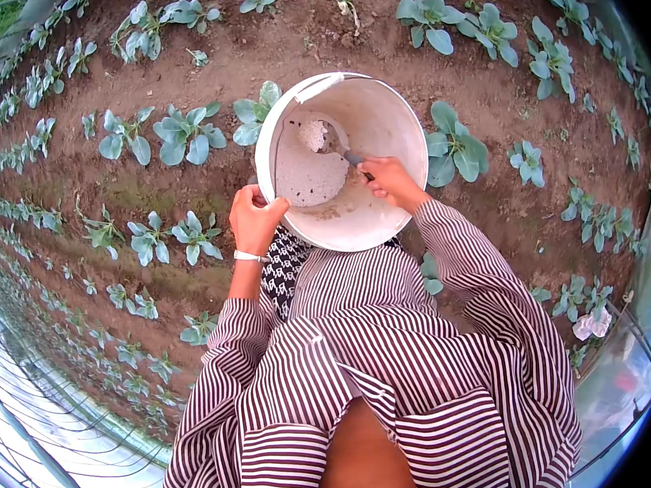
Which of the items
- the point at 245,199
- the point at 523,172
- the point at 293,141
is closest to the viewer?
the point at 245,199

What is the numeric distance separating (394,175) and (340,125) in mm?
291

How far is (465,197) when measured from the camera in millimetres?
1118

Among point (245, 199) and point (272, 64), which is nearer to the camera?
point (245, 199)

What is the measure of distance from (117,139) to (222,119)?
0.558 meters

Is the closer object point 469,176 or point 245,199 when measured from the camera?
point 245,199

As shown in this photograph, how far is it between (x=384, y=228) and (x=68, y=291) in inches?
119.74

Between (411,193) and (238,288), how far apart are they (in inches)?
12.34

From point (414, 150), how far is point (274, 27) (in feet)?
2.937

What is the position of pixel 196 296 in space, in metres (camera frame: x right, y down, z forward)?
(-0.803, 0.342, 1.475)

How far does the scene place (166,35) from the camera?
0.780 meters

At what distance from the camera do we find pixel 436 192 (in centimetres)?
110.9

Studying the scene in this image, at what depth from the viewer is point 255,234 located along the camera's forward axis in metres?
0.353

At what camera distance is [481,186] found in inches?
41.55

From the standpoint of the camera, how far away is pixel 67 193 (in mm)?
1193

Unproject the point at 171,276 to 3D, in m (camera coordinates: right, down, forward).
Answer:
(-1.017, 0.231, 1.497)

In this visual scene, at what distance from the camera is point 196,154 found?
0.953m

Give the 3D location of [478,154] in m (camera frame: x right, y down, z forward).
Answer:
(0.621, -0.343, 0.857)

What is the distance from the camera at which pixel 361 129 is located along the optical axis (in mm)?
586

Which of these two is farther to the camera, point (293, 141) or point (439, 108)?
point (439, 108)

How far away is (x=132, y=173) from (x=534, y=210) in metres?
2.298

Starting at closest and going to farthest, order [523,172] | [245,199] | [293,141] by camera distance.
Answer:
[245,199] < [293,141] < [523,172]

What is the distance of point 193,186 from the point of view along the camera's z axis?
48.59 inches
